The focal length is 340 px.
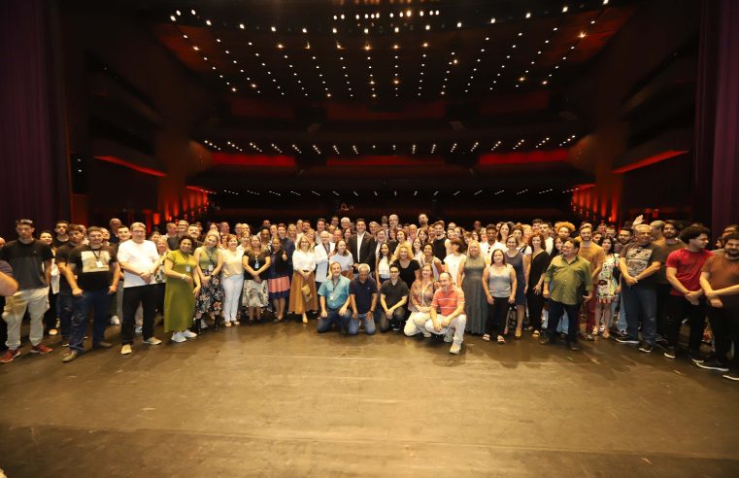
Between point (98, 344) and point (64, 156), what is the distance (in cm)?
413

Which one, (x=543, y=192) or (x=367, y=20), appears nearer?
(x=367, y=20)

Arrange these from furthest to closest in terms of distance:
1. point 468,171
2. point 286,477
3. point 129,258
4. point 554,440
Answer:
point 468,171
point 129,258
point 554,440
point 286,477

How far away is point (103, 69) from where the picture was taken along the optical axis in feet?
34.6

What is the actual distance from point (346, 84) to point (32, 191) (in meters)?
14.1

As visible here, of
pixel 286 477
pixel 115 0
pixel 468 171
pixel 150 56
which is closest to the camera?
pixel 286 477

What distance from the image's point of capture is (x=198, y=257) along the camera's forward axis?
5164 mm

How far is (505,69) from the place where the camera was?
50.9 ft

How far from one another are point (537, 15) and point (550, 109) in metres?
9.34

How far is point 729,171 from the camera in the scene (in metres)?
5.09

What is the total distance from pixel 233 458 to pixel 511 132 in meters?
17.6

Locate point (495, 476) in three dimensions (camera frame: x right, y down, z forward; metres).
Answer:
(0.85, 1.59, 2.28)

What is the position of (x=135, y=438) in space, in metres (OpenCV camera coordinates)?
(-1.84, 1.57, 2.67)

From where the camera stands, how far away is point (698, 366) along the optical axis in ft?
13.2

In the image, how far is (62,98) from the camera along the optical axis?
642 cm

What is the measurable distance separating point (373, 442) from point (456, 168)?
19362mm

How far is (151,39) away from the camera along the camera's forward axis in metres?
13.3

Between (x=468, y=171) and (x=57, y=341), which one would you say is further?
(x=468, y=171)

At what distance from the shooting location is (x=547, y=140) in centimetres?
1753

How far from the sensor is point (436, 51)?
13680mm

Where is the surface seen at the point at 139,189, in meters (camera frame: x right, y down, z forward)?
(-8.91, -1.90, 13.15)

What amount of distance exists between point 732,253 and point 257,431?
5150 mm

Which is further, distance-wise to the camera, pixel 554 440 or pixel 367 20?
pixel 367 20
